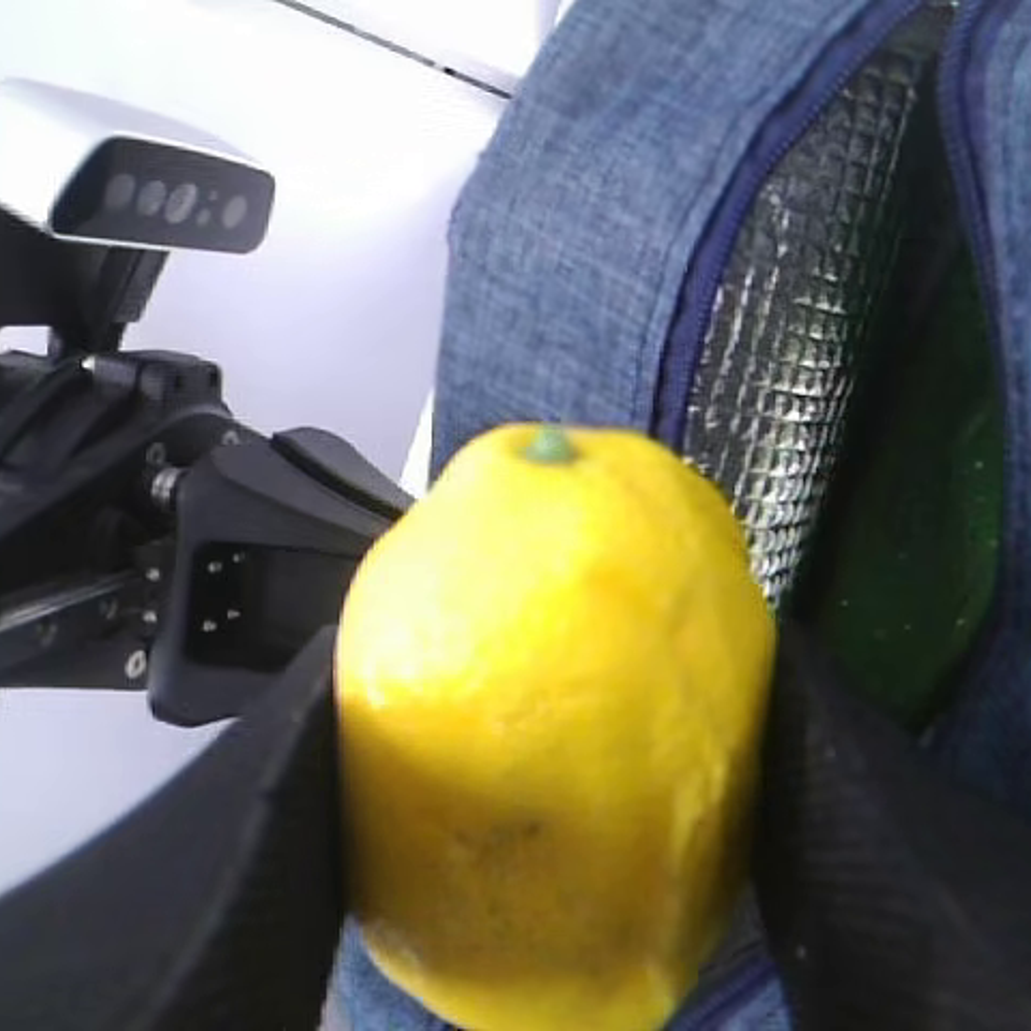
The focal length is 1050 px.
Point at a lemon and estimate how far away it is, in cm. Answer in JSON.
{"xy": [557, 643], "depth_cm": 9.3}
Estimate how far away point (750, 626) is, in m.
0.10
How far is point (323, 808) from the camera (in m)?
0.10
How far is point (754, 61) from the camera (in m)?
0.14
